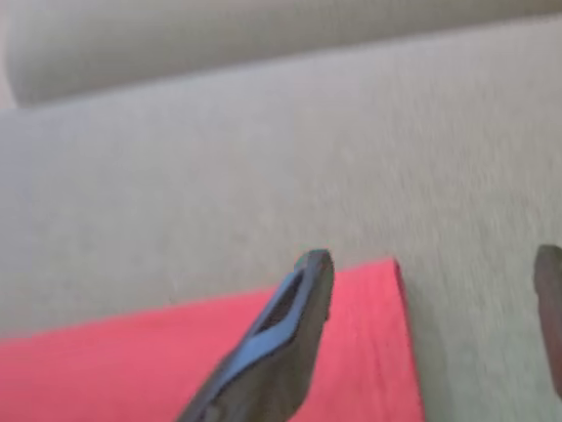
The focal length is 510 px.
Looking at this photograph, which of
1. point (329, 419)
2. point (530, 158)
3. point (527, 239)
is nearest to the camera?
point (329, 419)

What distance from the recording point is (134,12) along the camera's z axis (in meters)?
0.486

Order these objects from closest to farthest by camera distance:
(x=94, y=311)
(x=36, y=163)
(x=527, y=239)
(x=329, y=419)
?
(x=329, y=419) → (x=527, y=239) → (x=94, y=311) → (x=36, y=163)

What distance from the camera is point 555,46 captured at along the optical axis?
0.268 meters

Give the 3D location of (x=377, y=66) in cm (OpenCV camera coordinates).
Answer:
(5.7, -8.7, 30.1)

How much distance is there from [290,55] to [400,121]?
21.7cm

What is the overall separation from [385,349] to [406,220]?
2.58 inches

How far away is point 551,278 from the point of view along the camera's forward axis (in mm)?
87

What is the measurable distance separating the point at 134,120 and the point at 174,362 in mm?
174

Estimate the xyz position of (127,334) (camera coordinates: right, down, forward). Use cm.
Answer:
(-6.0, 5.0, 22.8)

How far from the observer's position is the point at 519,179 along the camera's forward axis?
0.722 ft

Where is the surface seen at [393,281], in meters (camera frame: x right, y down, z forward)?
(0.045, 0.029, 0.200)

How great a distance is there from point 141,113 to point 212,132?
2.21 inches

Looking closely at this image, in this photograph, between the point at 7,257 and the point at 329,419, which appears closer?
the point at 329,419

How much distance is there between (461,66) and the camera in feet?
0.918

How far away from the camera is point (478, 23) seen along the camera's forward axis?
0.410 metres

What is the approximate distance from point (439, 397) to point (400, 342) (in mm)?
25

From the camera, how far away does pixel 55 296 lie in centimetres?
26.6

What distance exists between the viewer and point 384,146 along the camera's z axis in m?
0.258

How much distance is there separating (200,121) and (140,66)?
0.210 m

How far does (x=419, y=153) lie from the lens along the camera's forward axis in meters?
0.248

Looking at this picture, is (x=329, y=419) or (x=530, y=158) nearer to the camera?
(x=329, y=419)

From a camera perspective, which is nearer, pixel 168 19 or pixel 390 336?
pixel 390 336
